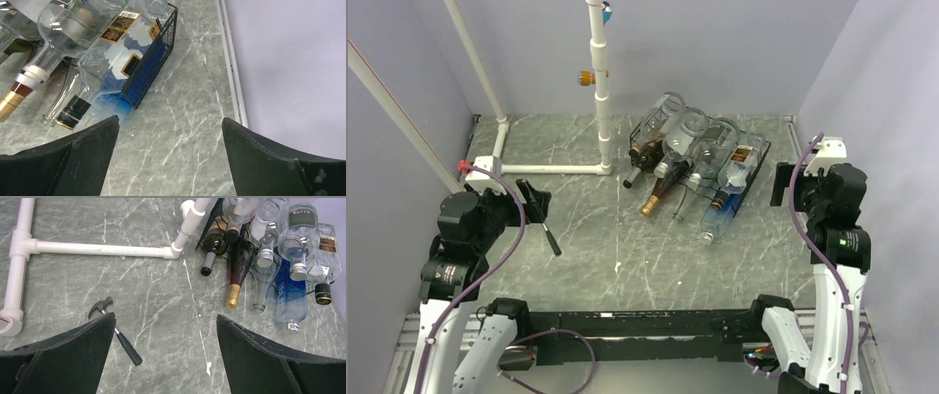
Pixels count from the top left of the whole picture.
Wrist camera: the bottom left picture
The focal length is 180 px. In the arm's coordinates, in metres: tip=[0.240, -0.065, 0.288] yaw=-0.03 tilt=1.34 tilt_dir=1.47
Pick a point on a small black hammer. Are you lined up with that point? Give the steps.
Small black hammer: pixel (122, 341)
Spot straight below the gripper: (132, 355)
Error right in the image ≈ -0.025 m
Error up in the image ≈ 0.029 m
Image right, in the arm's axes = (cos(yaw), sin(yaw)) = (cos(-0.03), sin(-0.03)) = (1.000, -0.030)
Image up, in the arm's axes = (-sin(yaw), cos(yaw)) = (0.030, 1.000)
Move = error right × image right + error up × image up = -0.025 × (1.000, -0.030) + 0.029 × (0.030, 1.000) = (-0.024, 0.030) m
Goal = tip + move = (0.240, -0.065) + (-0.024, 0.030) = (0.216, -0.035) m
Distance to move = √((-0.024)² + 0.030²) = 0.038 m
Lined up (within 0.02 m)? 0.038 ≥ 0.02, so no
